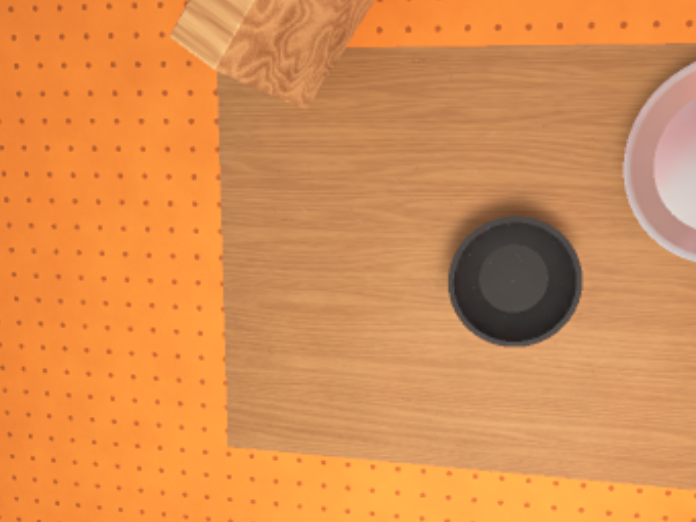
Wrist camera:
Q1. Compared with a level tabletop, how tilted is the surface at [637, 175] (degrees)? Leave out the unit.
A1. 22

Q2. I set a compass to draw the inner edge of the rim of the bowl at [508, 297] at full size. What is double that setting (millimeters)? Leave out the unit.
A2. 102

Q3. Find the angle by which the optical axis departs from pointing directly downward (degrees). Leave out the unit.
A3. 14

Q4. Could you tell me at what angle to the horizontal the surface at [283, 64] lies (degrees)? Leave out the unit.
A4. 90

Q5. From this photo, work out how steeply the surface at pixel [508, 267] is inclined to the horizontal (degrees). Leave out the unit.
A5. 0

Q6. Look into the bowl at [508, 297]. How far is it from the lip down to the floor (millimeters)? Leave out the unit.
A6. 28

